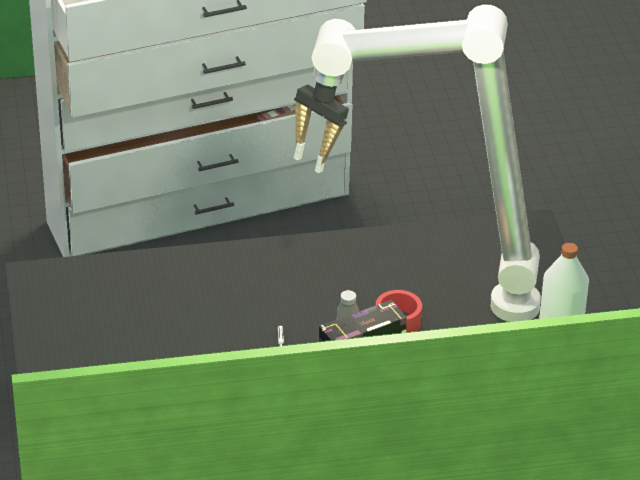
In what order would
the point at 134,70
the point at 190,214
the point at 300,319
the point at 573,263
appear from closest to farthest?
the point at 573,263, the point at 300,319, the point at 134,70, the point at 190,214

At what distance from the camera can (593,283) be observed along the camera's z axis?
5648 millimetres

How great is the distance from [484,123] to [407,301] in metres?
0.46

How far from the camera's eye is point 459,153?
6073mm

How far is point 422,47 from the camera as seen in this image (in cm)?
418.6

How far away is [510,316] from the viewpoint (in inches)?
178.03

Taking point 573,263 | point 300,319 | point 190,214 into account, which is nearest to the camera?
point 573,263

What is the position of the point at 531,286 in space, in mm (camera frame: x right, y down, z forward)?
(431, 95, 4474)

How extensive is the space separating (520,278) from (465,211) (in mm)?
1415

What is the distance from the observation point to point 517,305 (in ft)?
14.84

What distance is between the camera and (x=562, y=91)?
20.713ft

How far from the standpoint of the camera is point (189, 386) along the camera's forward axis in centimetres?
369.0

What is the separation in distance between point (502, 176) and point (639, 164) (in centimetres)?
179.8

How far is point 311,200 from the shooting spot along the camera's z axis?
5.87 meters

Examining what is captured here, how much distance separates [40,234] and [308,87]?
1599mm

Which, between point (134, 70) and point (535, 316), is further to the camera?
point (134, 70)

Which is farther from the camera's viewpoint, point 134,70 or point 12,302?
point 134,70

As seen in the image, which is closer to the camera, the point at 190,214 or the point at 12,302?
the point at 12,302

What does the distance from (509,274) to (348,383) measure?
0.81m

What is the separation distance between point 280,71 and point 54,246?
78.9 cm

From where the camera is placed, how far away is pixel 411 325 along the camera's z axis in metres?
4.48

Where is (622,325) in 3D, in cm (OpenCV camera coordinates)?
(52.0, 14.7, 377.8)

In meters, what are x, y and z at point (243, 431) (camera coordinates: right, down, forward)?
(-0.132, 0.329, 3.778)
